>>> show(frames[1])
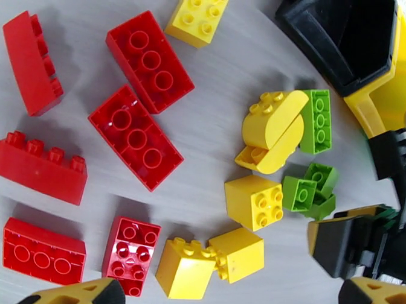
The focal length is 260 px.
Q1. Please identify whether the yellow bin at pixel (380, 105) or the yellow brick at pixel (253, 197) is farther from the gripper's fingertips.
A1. the yellow bin

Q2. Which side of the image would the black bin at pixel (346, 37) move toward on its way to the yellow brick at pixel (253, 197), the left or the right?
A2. left

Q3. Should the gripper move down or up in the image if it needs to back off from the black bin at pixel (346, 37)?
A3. down

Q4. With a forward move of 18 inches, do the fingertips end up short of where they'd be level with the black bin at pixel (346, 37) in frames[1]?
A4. no

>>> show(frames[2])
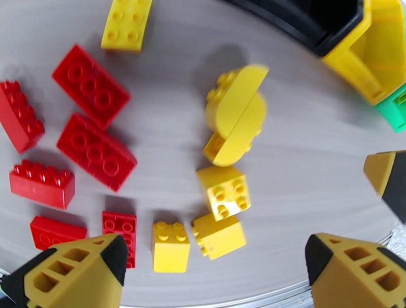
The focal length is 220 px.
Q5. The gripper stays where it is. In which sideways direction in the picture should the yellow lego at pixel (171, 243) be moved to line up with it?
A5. right

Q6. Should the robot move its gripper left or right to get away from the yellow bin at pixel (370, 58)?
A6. left

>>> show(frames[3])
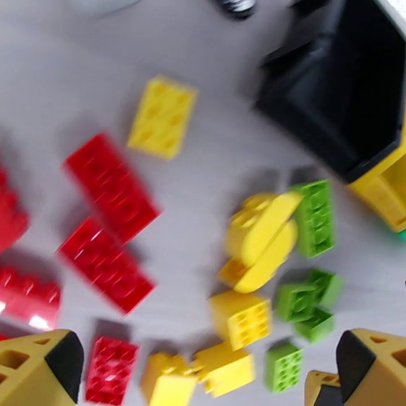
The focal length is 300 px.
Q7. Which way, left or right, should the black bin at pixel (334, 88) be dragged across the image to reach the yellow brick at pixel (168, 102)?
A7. left

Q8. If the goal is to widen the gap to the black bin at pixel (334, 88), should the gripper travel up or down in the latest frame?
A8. down

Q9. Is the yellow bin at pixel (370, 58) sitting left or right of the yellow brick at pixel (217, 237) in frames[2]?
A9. right

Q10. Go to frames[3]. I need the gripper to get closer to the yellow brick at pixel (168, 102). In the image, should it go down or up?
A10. up

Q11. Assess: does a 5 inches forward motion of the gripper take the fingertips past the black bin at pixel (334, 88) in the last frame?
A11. no

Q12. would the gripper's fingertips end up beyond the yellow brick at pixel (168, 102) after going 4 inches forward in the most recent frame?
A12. no

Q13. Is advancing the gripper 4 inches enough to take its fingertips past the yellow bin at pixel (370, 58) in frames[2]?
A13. no

